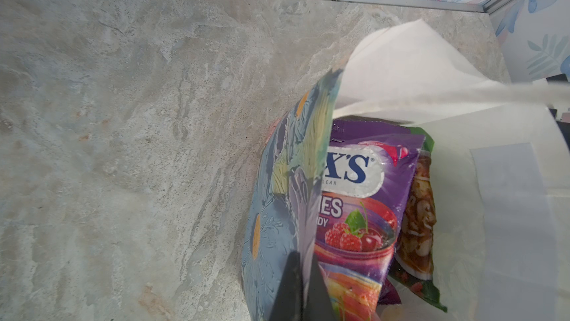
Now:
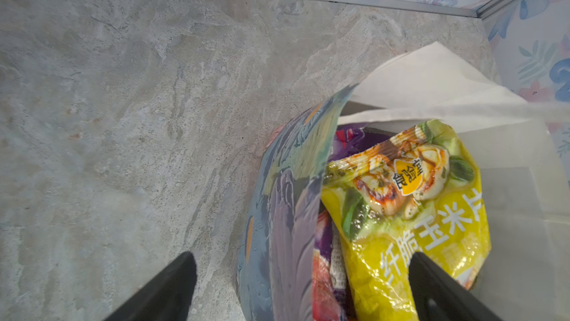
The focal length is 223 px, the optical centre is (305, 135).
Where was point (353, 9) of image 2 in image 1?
[355, 8]
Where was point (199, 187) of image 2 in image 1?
[204, 187]
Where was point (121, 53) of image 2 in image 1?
[128, 56]
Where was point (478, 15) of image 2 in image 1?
[485, 10]
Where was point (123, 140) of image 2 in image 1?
[130, 140]
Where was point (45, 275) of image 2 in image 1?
[57, 272]
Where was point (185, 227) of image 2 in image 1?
[191, 226]
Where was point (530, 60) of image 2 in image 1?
[539, 55]
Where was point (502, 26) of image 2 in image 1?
[510, 20]
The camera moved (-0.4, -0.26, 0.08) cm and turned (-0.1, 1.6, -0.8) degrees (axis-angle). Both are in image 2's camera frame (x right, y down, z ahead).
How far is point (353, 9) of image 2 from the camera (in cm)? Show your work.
Same point in image 1: (355, 8)
Lens distortion: small, but non-square pixels can throw off triangulation
Estimated depth: about 47.0 cm
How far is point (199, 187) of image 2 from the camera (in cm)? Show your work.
Same point in image 1: (204, 187)
Lens distortion: small
Without the rotation = (204, 187) rotated by (0.1, -1.6, 0.8) degrees = (196, 186)
Shift in x = 196 - 199 = -3 px, too small to triangulate
Estimated depth: about 29.6 cm
